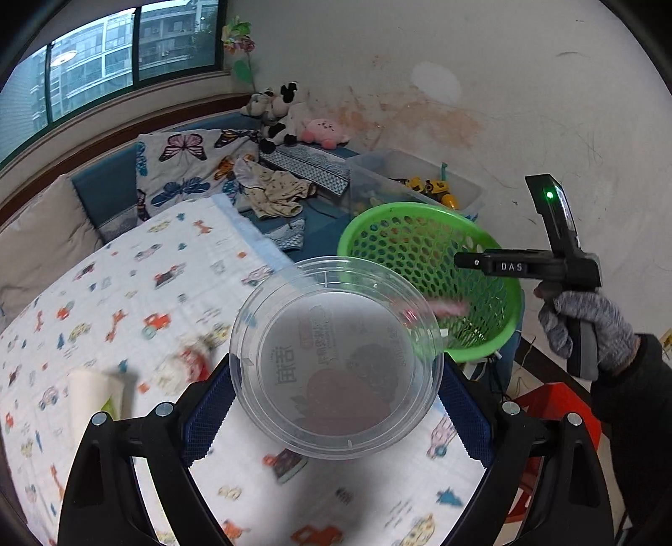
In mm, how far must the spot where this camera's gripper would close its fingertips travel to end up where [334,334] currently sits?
29

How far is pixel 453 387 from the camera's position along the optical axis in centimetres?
8.9

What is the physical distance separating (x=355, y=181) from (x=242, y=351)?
0.831 metres

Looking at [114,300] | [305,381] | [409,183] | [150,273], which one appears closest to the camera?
[305,381]

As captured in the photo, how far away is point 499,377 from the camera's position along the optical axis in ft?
1.901

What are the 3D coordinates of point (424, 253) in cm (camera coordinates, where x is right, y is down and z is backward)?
(16.7, -6.0, -46.2)

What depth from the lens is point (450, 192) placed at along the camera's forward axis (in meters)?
0.842

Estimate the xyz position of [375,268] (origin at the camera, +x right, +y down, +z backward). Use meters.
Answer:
(0.018, -0.008, -0.111)

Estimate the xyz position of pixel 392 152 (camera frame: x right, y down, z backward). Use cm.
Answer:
(23.8, -55.5, -95.5)

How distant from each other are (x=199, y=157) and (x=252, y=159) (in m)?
0.266

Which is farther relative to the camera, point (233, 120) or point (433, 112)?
point (233, 120)

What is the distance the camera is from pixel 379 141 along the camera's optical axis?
0.982 meters

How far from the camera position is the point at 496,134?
2.088 feet

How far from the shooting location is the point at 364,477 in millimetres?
178

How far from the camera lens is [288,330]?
0.346 ft

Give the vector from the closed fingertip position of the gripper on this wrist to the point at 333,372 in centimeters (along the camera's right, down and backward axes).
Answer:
(0.0, 0.0, 3.0)

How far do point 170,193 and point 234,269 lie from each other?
2.703 ft

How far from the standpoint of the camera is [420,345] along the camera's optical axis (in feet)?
0.342

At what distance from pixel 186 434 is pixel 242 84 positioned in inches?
77.69

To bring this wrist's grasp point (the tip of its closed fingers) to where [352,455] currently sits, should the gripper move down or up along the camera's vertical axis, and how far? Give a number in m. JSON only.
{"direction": "down", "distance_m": 0.036}

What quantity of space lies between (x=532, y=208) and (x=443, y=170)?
1.163 ft

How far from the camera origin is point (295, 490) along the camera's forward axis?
165mm

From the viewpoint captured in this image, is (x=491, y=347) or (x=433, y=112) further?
(x=433, y=112)

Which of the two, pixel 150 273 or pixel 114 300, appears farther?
pixel 150 273

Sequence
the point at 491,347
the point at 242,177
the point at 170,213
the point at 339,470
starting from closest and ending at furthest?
the point at 339,470
the point at 491,347
the point at 170,213
the point at 242,177

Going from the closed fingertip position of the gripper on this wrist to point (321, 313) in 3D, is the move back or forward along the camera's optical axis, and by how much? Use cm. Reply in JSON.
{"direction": "back", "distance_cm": 2.3}

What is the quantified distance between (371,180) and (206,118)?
0.961 m
